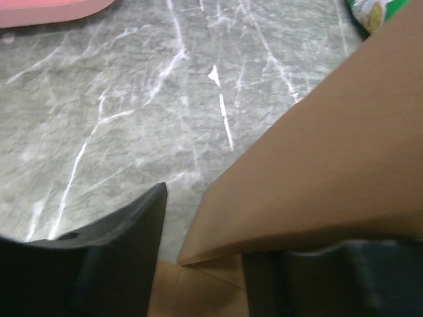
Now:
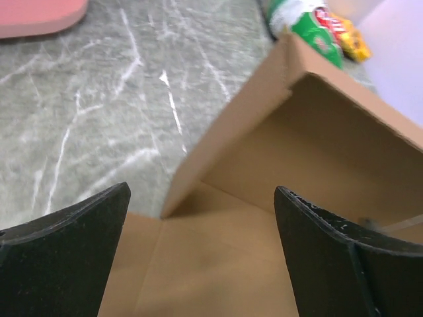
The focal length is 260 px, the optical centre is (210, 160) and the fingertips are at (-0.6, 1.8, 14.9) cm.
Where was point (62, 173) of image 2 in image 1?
[69, 205]
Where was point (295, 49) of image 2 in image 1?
out of view
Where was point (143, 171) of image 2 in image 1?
[178, 203]
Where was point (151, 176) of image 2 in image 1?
[189, 210]
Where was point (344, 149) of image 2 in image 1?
out of view
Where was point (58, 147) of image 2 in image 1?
[69, 168]
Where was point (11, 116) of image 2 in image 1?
[15, 126]
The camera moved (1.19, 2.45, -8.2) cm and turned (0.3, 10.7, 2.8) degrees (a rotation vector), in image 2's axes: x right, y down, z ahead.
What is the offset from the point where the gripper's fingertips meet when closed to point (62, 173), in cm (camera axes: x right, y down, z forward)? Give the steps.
In image 1: (69, 205)
Lens distortion: small
Without the rotation = (69, 205) rotated by (-0.3, -10.7, -2.8) degrees = (1, 222)
Disparity in x = 1 - 62 = -61 px
Pixels from centre = 1 - 210 = -209 px
Depth = (focal length * move right - pixels from centre * move ahead) / disparity = (260 * 1.19 - (-209) * (-8.2)) / (-61) = (309.4 - 1713.8) / (-61) = -1404.4 / (-61) = 23.0 cm
Right of the camera ~ -13.3 cm
Down from the camera ~ 1.2 cm
Offset = (right, down, depth) - fingertips = (-13.3, 1.2, 23.0) - (-0.6, 1.8, 14.9) = (-12.7, -0.6, 8.1) cm
Between the fingers? no
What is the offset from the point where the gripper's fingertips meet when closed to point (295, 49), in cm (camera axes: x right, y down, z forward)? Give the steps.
In image 1: out of view, so can't triangulate
Depth ~ 13.9 cm
Right of the camera = (x - centre x) * depth / focal length = (295 - 210) * 13.9 / 260 = 4.5 cm
Down from the camera = (y - centre y) * depth / focal length = (49 - 160) * 13.9 / 260 = -5.9 cm
Offset = (right, down, depth) - fingertips = (4.5, -5.9, 13.9) - (-0.6, 1.8, 14.9) = (5.1, -7.7, -1.0) cm
Between the fingers? no
